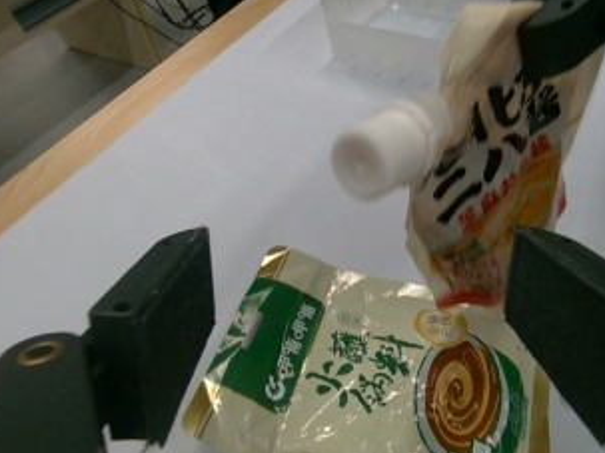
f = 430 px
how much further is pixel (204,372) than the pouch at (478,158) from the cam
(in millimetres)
106 mm
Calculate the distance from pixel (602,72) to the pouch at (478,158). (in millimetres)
326 mm
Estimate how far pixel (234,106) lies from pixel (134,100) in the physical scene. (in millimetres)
142 mm
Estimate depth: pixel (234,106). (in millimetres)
420 mm
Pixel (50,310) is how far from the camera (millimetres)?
301 mm
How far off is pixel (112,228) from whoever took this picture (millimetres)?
342 mm
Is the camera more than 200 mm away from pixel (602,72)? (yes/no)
Yes
